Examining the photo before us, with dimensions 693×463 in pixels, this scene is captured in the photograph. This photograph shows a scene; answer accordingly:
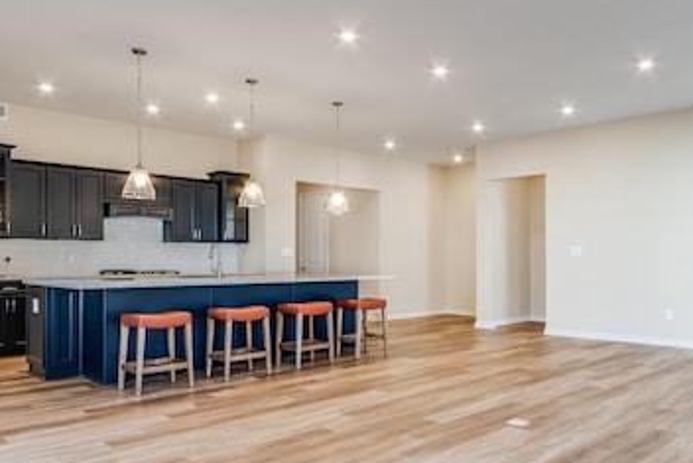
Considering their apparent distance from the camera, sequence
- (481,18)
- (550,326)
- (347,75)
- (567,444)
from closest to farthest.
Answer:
(567,444) → (481,18) → (347,75) → (550,326)

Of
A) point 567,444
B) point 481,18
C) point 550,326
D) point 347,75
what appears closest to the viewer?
point 567,444

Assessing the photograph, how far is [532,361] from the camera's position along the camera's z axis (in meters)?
5.97

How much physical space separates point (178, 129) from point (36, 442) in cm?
550

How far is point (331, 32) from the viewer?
15.7 ft

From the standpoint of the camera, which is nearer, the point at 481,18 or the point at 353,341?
the point at 481,18

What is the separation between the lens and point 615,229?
7436mm

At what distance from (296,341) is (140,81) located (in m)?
3.02

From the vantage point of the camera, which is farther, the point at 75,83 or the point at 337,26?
the point at 75,83

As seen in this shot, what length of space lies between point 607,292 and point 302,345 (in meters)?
4.12

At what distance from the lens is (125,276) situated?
756 centimetres

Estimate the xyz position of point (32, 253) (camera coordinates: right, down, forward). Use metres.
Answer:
(-3.66, 0.28, 7.42)

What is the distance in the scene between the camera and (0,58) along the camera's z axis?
571 cm

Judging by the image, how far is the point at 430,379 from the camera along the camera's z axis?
5.21m

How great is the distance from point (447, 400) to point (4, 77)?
5.32 meters

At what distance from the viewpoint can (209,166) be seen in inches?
350

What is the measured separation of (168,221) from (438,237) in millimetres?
4937

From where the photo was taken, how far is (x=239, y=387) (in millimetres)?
5075

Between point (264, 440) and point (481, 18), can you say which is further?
point (481, 18)

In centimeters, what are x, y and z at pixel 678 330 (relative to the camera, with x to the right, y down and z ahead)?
(404, 119, 675)

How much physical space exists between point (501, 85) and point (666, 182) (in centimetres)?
263

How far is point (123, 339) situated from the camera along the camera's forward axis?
5.09m

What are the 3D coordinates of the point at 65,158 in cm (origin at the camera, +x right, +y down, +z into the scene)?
(-339, -87, 773)
